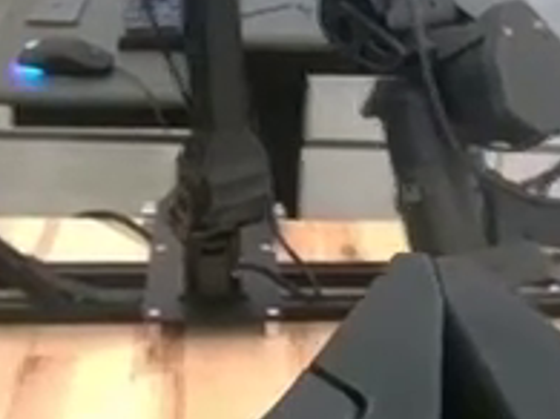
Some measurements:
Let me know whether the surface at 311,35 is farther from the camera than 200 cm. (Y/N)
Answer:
N
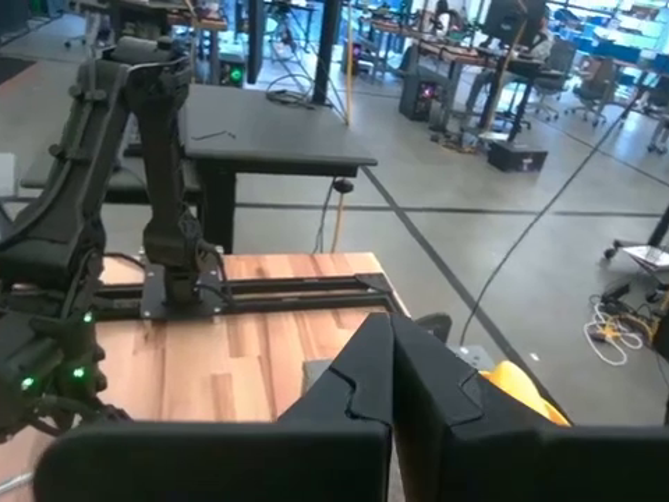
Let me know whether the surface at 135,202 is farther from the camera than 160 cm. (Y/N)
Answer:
N
